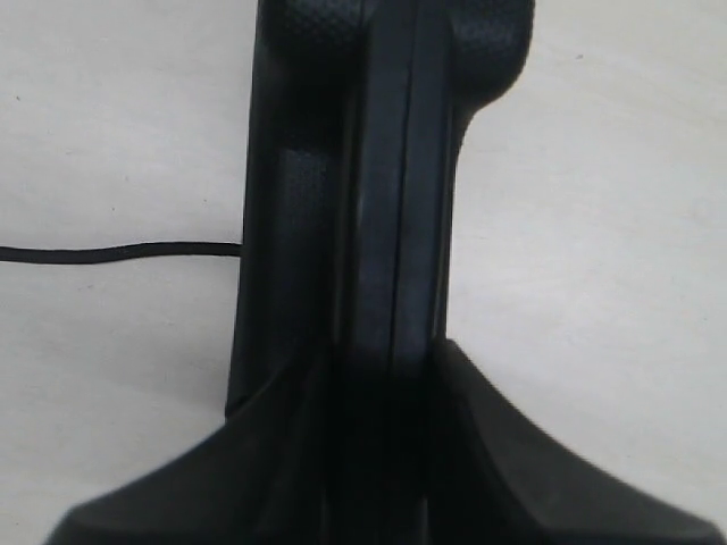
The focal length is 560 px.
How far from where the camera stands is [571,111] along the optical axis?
33.0 cm

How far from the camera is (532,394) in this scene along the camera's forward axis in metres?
0.333

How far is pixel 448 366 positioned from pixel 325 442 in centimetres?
2.8

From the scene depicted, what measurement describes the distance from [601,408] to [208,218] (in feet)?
0.839

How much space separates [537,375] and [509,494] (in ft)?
0.947

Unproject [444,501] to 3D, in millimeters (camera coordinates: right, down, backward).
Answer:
(14, 43, -96)

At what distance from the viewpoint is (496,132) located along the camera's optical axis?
0.324 m

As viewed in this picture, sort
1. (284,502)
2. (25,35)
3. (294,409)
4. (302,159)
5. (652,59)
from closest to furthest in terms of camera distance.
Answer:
(284,502), (294,409), (302,159), (25,35), (652,59)

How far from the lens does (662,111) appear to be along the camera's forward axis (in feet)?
1.114

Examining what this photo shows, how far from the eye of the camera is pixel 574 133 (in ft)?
1.086

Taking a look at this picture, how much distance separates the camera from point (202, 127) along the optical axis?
0.939ft

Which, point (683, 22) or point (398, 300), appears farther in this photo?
point (683, 22)

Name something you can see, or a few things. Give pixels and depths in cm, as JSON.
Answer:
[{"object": "case", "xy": [381, 170], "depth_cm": 11.1}]

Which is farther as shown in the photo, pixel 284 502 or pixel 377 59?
pixel 377 59

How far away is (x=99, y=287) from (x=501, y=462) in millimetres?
248

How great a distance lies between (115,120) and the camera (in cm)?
27.9

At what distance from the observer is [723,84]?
34.5 centimetres

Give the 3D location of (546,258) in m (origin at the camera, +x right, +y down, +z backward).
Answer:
(0.109, 0.005, -0.331)
